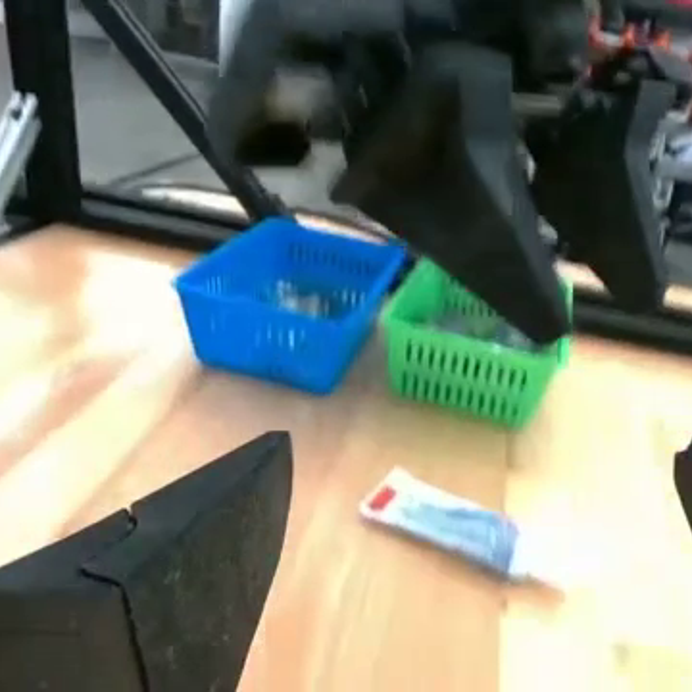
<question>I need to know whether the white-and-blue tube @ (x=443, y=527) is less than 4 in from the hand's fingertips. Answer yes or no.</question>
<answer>no</answer>
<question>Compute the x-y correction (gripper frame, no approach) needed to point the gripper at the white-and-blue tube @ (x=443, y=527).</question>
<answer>left 0.1 in, down 4.9 in</answer>
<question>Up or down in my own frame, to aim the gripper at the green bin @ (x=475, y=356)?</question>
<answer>down</answer>
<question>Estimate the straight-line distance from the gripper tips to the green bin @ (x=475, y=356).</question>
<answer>approx. 10.3 in</answer>
